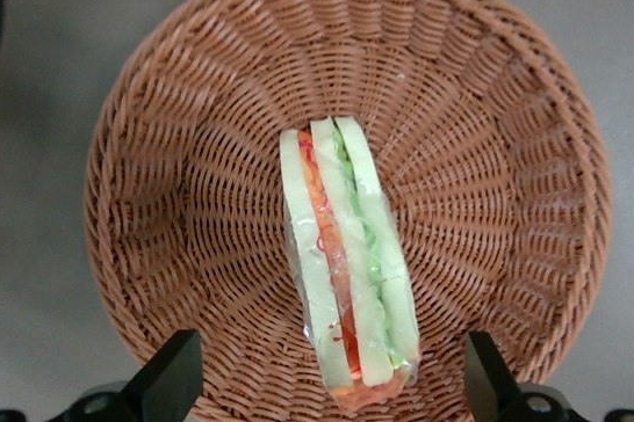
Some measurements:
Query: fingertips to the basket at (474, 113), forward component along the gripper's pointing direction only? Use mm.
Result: Approx. 133 mm.
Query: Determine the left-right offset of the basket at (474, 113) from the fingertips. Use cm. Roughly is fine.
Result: Right: 8 cm.
